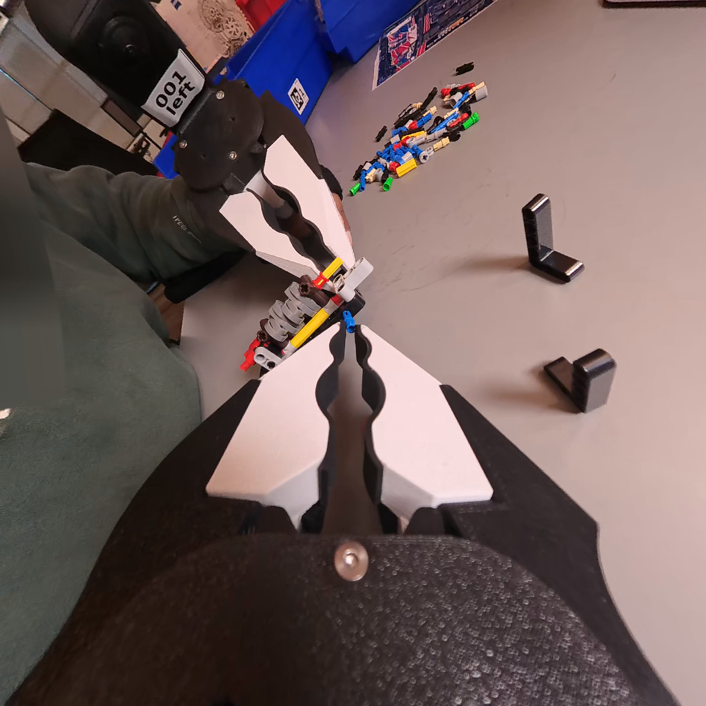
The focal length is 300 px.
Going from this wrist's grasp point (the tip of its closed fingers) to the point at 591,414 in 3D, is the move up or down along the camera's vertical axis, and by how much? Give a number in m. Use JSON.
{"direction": "down", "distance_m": 0.038}

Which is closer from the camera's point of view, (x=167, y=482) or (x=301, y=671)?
(x=301, y=671)

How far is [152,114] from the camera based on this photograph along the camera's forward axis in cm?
18.2

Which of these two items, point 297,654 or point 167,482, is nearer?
point 297,654

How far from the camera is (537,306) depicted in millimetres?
143

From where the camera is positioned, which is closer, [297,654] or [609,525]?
[297,654]

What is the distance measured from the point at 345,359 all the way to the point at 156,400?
165 mm

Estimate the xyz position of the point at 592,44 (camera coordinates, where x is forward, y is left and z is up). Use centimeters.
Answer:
(20.3, -16.4, 21.2)

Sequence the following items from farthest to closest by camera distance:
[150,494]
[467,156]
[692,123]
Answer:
[467,156] → [692,123] → [150,494]

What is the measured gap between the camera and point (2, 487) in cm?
15.7

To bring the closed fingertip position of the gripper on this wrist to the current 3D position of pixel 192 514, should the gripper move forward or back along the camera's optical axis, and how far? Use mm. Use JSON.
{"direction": "back", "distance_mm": 93}

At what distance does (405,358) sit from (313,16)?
64.3 cm

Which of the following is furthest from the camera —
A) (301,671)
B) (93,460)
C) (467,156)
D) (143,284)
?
(143,284)

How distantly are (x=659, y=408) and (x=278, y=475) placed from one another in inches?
5.13

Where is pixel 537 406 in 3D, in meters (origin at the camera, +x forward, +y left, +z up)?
(0.125, -0.078, -0.023)

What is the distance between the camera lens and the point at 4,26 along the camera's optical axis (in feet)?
12.088

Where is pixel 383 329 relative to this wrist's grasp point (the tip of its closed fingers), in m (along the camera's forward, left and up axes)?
(0.038, -0.020, 0.001)

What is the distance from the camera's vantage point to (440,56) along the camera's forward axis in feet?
1.053

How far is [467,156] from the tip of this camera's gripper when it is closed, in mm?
173

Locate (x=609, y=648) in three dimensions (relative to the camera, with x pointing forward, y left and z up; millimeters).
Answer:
(43, -38, -43)

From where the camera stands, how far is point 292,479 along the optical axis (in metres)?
0.066

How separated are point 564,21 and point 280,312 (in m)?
0.319

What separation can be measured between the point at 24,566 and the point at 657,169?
1.212 feet

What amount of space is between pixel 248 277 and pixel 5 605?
0.285m

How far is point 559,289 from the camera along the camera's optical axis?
0.465ft

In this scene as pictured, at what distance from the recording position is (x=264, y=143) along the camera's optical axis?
0.648ft

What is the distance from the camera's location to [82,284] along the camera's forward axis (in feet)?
0.830
